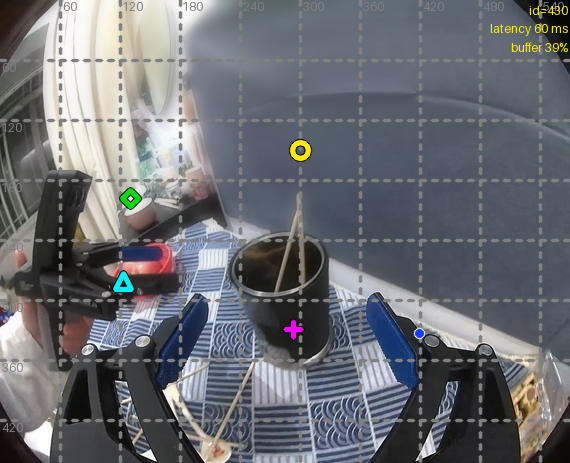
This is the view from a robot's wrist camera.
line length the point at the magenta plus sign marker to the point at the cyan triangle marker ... 16.9 centimeters.
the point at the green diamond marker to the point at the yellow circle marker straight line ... 68.3 centimeters.
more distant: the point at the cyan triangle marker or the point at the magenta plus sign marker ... The point at the magenta plus sign marker.
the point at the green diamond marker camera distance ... 66.9 centimeters.
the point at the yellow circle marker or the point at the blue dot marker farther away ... The point at the yellow circle marker.
